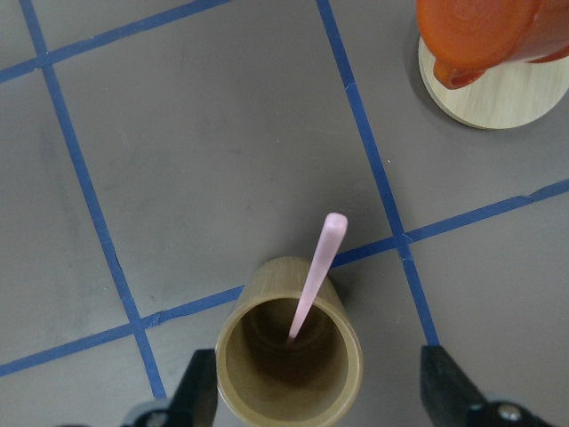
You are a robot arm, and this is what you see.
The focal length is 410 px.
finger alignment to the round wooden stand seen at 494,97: right 15 centimeters and up 14 centimeters
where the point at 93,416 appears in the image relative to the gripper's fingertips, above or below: below
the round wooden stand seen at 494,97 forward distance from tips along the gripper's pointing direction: 18 centimeters
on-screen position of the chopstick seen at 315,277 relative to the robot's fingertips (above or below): above
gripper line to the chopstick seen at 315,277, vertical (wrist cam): up 3 centimeters
